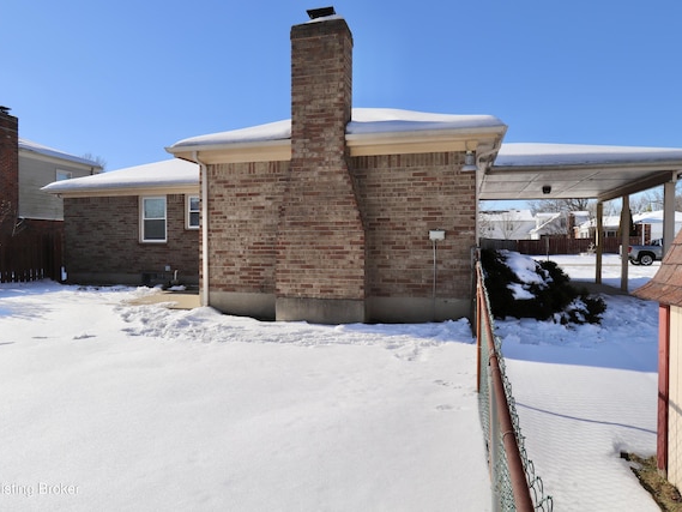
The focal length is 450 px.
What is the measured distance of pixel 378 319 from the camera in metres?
7.68

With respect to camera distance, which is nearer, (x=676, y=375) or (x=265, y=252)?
(x=676, y=375)

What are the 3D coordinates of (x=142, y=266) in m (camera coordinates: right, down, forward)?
(-5.82, 0.32, 13.02)

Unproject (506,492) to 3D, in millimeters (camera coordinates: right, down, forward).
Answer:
(697, 996, 1922)

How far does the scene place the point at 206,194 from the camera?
8.39 meters

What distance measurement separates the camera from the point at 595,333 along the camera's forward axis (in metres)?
6.99

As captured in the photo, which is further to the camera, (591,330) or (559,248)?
(559,248)

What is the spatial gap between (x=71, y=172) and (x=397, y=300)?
791 inches

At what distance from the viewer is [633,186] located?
37.2ft

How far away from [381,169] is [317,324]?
9.22 feet

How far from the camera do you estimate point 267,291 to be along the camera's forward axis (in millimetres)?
8153

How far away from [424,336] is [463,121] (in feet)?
11.0

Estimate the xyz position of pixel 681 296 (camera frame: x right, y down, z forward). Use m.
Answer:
(1.82, 0.22, 2.47)

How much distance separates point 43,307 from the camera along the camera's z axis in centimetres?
890

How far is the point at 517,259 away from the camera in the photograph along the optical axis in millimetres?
8676

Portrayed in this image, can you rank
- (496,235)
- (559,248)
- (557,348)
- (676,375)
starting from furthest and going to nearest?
(496,235), (559,248), (557,348), (676,375)

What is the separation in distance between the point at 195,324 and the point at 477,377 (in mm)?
4667

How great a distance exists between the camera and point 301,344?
6116mm

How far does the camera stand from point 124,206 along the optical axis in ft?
42.8

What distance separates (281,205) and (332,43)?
279 centimetres

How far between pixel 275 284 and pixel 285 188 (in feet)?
5.66

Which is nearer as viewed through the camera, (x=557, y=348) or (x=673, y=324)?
(x=673, y=324)

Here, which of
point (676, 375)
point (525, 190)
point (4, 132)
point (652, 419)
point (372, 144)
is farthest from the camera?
point (4, 132)
